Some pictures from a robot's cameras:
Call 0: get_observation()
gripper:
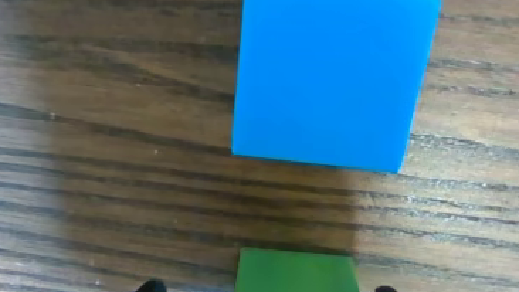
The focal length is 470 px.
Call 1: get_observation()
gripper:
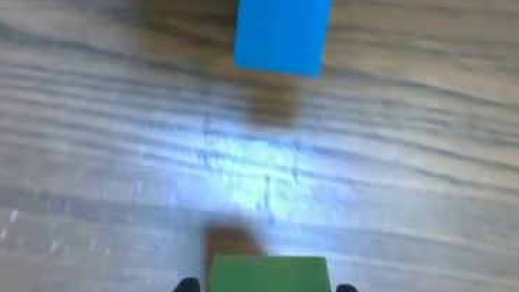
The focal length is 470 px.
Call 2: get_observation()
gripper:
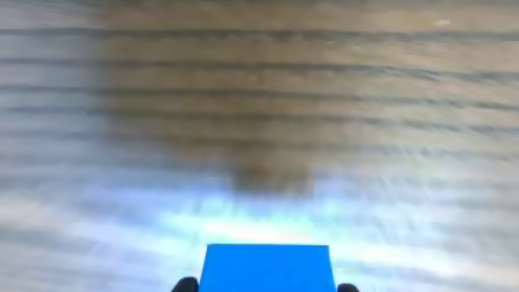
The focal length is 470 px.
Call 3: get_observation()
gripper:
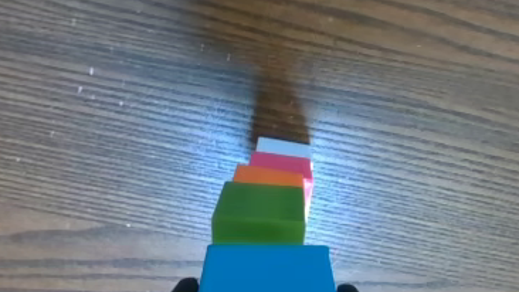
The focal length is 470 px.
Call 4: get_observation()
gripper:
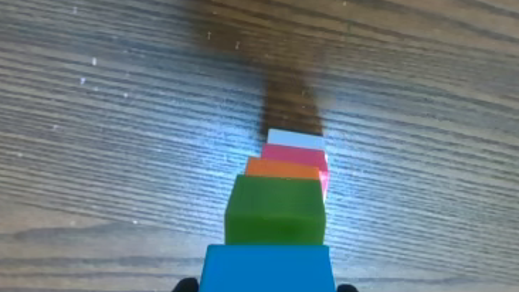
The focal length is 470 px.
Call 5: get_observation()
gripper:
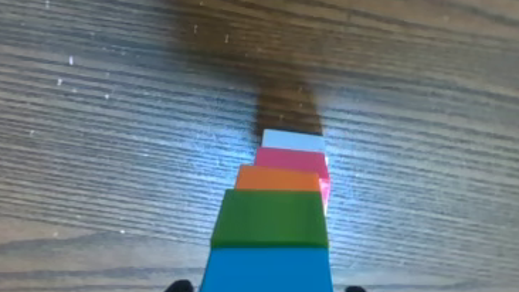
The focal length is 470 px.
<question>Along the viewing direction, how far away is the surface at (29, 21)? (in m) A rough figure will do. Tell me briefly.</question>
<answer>I'd say 0.19 meters.</answer>
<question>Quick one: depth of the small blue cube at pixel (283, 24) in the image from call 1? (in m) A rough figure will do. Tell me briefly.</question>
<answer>Roughly 0.14 meters.</answer>
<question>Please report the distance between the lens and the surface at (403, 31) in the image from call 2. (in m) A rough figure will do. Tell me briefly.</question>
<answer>It's about 0.13 meters away.</answer>
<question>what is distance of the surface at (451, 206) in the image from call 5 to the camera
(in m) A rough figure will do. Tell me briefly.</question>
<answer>Maybe 0.21 meters.</answer>
